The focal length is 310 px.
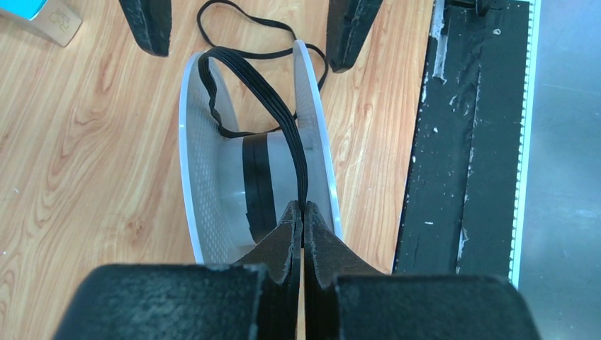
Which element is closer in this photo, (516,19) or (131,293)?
(131,293)

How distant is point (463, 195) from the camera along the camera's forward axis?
1.092 feet

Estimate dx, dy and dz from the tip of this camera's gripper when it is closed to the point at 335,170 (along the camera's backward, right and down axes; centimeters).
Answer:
(-18.9, 3.4, -2.0)

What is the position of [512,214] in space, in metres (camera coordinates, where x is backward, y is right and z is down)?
(-0.329, 0.224, 0.045)

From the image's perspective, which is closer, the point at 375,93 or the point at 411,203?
the point at 411,203

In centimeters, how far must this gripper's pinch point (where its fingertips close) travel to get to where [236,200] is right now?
6.6

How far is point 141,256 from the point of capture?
31.5 centimetres

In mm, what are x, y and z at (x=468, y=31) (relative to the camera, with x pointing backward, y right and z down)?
(-372, 199, -173)

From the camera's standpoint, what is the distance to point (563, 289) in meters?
0.317

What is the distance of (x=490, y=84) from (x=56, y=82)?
505 mm

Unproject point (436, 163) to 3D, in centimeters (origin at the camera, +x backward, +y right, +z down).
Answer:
(-34.1, 14.6, -1.1)

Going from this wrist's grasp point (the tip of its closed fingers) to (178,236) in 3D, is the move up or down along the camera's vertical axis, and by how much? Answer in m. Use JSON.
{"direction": "down", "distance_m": 0.049}

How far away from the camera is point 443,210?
330 millimetres

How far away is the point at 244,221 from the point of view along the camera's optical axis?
0.666ft

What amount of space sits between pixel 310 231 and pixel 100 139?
1.091 ft

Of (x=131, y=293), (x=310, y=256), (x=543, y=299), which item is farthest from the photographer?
(x=543, y=299)

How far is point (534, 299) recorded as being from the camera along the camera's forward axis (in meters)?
0.315

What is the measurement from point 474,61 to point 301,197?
0.339 meters

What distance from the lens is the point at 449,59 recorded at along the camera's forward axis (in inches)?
14.40

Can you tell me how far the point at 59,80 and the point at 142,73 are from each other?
94mm

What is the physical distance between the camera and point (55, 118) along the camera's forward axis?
34.0cm

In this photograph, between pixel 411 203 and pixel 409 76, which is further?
pixel 409 76

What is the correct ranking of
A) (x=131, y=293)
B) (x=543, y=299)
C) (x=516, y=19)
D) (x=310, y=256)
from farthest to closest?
(x=516, y=19) > (x=543, y=299) > (x=310, y=256) > (x=131, y=293)

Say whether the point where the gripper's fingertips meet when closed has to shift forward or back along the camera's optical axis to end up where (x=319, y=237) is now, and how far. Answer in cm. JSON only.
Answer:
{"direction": "back", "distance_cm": 5.1}

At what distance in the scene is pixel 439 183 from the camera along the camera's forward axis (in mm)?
336

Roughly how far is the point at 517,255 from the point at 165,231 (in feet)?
1.226

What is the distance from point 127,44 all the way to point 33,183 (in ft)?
0.609
